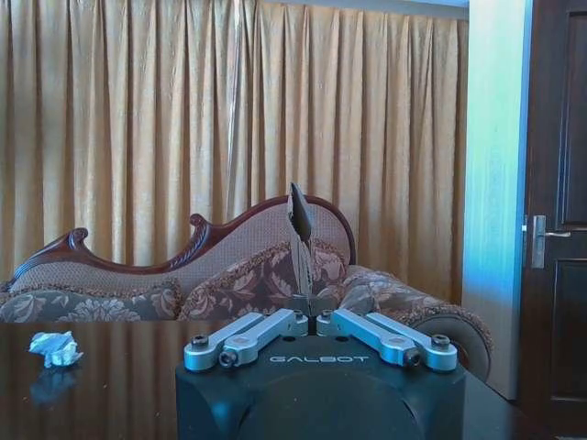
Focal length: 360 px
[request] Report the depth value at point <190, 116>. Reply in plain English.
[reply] Point <190, 116> sits 7.5 feet from the camera.
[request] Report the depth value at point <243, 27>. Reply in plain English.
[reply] Point <243, 27> sits 7.6 feet from the camera.
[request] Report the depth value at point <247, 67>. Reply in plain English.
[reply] Point <247, 67> sits 7.7 feet from the camera.
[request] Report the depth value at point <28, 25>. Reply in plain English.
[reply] Point <28, 25> sits 7.0 feet from the camera.
